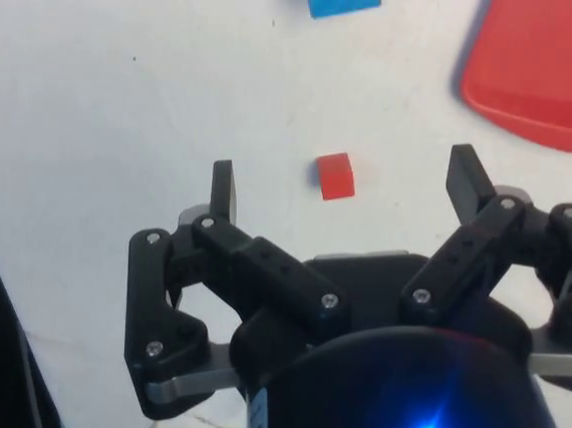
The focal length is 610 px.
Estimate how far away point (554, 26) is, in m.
0.48
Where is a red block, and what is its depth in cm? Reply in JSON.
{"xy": [335, 176], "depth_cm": 54.7}
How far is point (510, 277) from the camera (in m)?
0.67
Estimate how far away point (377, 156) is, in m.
0.56
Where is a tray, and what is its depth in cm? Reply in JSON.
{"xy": [528, 60], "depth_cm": 49.6}
